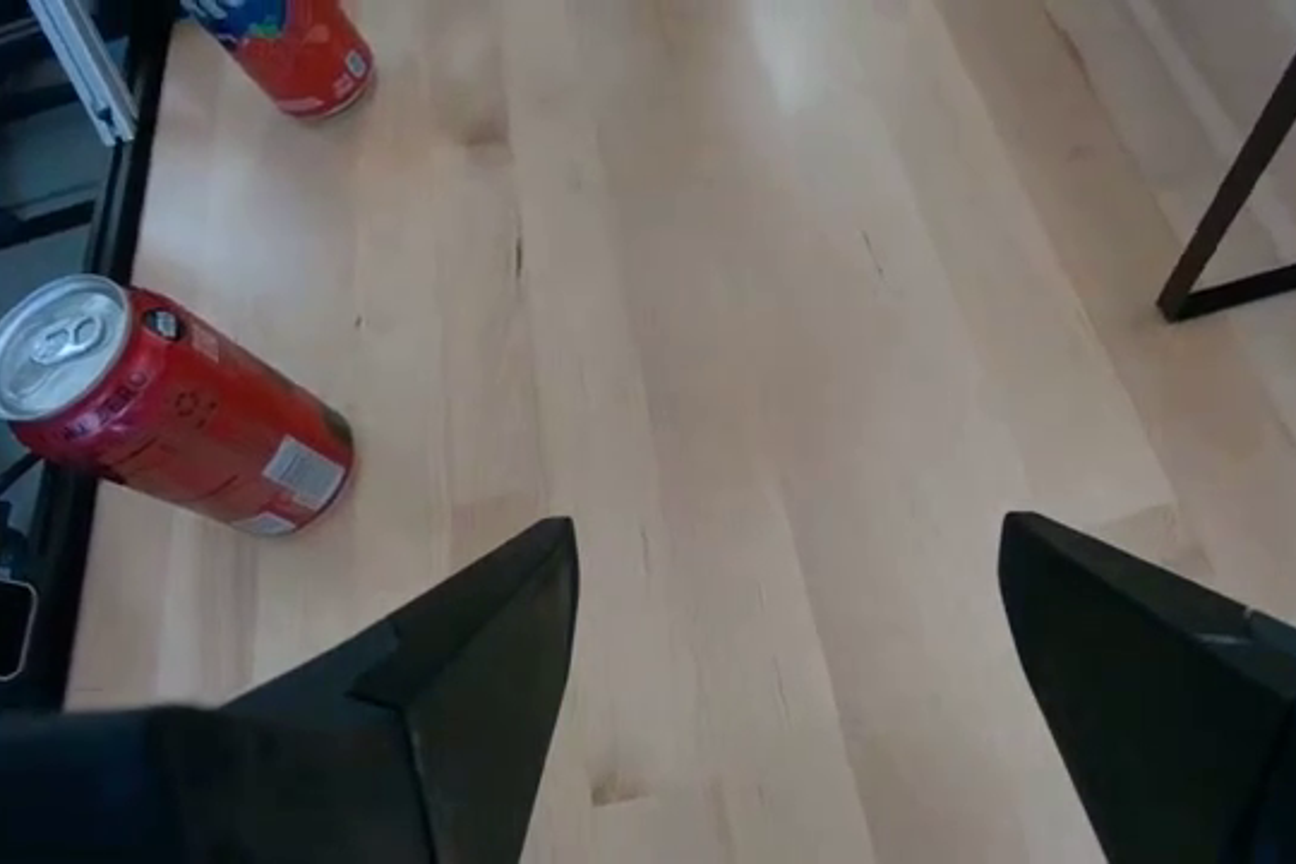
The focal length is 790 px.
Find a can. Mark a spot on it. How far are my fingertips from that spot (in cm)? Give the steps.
Where the fingertips would meet: pixel (792, 564), depth ~ 10.9 cm
Can: pixel (128, 392), depth ~ 24.9 cm
Ahead = object depth - fingertip depth = 24.9 - 10.9 = 14.0 cm
Right of the fingertips ~ -20.0 cm
Down from the fingertips ~ -3.1 cm
Straight-line distance = sqrt(ahead**2 + right**2 + down**2) = sqrt(14.0**2 + (-20.0)**2 + (-3.1)**2) = 24.6 cm
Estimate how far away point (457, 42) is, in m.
0.467
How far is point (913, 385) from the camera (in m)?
0.322
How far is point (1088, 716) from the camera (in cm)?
8.7
